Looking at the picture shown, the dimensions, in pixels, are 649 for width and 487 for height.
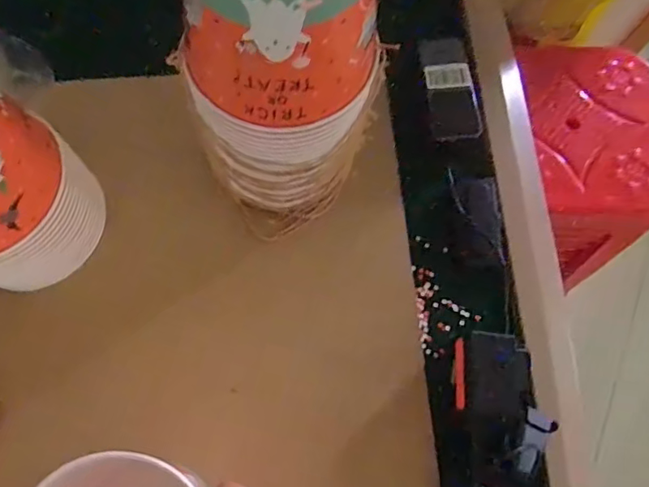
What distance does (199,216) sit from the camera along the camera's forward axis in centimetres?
59.5

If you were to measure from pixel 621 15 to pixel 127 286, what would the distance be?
3.890ft

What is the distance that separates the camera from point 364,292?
1.937 feet

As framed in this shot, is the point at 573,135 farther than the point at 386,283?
Yes

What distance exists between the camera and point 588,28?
0.953m

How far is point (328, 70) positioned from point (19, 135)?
251mm

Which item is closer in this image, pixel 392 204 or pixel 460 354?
pixel 460 354

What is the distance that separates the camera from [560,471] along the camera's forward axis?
21.06 inches

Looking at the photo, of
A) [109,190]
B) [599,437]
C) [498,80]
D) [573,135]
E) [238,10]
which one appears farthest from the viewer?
[599,437]

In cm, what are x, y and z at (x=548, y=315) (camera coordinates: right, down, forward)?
(23.5, 7.6, 57.8)

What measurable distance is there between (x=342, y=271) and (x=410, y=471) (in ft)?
0.704

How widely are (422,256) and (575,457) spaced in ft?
0.803

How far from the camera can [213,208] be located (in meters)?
0.595

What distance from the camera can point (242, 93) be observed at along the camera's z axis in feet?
1.299

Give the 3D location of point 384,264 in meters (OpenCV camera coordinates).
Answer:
(0.067, 0.023, 0.598)

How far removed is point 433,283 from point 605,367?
103.6 cm

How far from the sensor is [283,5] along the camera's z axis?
316 millimetres

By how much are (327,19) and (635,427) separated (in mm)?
1371

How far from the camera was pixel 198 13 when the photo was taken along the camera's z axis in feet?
1.147

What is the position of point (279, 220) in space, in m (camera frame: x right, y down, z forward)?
(-0.050, -0.026, 0.584)

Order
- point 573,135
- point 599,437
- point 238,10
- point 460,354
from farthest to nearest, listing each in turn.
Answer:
1. point 599,437
2. point 573,135
3. point 460,354
4. point 238,10

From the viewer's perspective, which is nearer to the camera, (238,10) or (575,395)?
(238,10)

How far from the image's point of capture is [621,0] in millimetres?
1189
